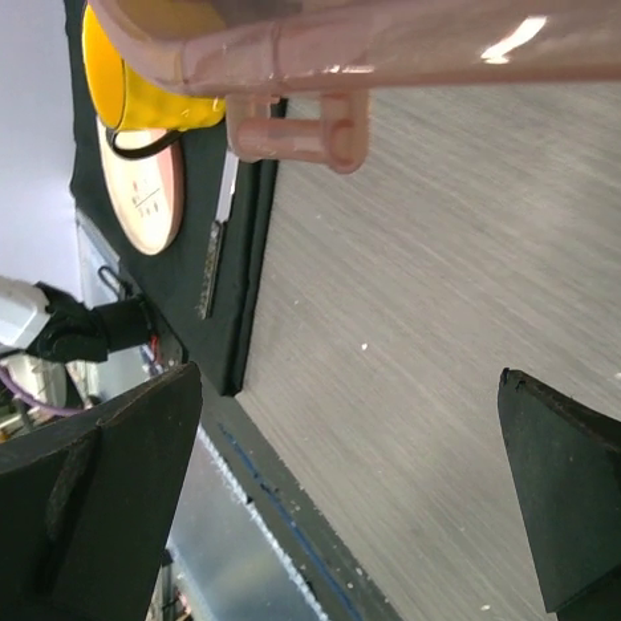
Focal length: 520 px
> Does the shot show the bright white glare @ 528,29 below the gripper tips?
no
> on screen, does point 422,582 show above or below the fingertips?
below
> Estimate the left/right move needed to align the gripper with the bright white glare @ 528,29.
right by 2.5 centimeters
